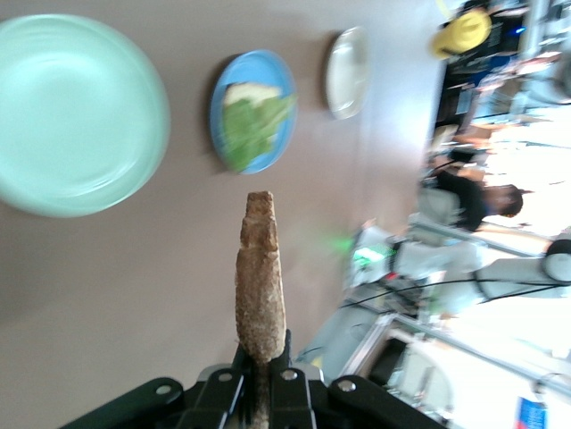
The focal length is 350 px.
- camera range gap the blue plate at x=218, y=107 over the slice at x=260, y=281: 15.0 inches
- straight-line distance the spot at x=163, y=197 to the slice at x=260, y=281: 16.1 inches
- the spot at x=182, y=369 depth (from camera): 25.5 inches
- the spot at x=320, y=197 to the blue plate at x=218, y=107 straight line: 17.2 inches
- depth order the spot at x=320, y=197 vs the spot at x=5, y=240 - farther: the spot at x=320, y=197
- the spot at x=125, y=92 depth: 16.3 inches
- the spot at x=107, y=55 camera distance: 15.2 inches
